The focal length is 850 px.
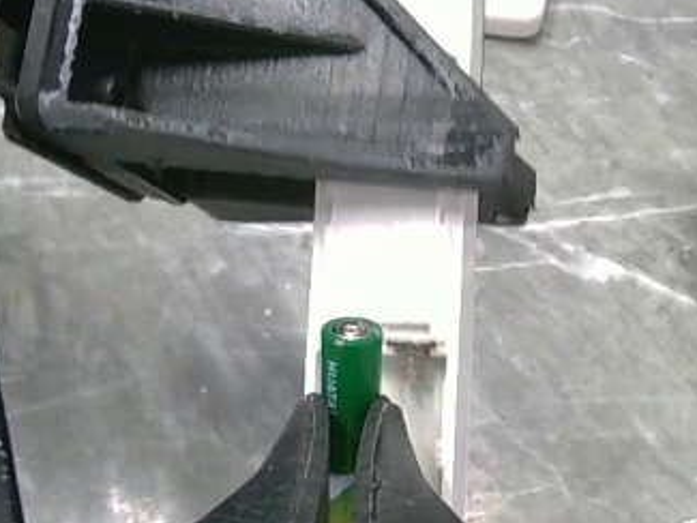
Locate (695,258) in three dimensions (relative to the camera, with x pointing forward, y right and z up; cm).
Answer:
(36.9, 15.4, 0.1)

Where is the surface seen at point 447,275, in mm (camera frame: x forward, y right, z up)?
(154, 18, -3)

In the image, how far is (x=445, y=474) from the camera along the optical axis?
14.9cm

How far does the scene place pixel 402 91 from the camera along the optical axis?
15.3 centimetres

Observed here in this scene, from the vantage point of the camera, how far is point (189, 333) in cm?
36.9

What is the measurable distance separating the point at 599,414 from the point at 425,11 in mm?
218

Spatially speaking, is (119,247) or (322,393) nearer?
(322,393)

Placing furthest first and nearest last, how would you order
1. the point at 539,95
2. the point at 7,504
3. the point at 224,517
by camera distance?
the point at 539,95 > the point at 7,504 > the point at 224,517

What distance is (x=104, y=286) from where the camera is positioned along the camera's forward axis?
1.266ft

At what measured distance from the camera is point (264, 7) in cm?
16.2

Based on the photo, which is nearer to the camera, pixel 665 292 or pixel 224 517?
pixel 224 517

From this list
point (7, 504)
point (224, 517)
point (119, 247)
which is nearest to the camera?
point (224, 517)

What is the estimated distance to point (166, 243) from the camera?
396 millimetres

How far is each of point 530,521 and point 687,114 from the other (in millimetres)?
223

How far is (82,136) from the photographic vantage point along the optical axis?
0.504 feet

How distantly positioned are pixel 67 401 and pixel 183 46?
233mm

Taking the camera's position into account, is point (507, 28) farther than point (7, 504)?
Yes

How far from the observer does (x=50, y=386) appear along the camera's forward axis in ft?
1.180

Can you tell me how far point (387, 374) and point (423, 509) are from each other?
0.063 meters

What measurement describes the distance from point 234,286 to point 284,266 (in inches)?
0.93

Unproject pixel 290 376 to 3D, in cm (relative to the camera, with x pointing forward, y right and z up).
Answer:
(35.3, -2.4, -4.8)

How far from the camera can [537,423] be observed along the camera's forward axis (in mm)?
332

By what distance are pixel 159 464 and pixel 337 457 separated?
0.792 feet
